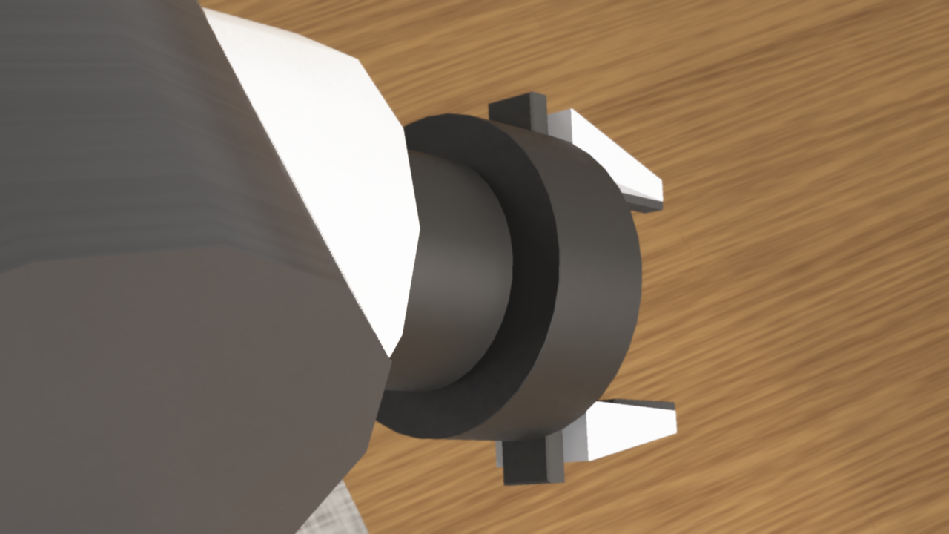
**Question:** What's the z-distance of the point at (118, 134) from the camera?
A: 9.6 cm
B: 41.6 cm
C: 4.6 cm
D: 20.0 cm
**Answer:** D

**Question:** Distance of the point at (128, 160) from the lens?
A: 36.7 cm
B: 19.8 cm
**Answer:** B

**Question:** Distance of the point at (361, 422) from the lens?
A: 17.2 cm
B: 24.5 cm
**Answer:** B

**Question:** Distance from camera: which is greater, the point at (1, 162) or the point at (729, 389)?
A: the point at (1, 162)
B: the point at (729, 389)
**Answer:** B

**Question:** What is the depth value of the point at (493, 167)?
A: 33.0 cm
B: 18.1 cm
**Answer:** A

